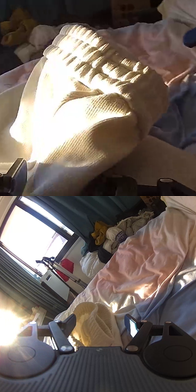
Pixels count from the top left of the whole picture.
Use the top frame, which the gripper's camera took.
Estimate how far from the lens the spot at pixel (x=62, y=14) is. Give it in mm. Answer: 1537 mm
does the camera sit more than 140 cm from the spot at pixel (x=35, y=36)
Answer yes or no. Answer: No
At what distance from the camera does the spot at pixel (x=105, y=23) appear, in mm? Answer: 1637 mm
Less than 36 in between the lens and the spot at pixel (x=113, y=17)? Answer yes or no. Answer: No
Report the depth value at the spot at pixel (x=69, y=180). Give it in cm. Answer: 9.5 cm
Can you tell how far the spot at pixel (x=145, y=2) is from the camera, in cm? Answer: 143.5 cm
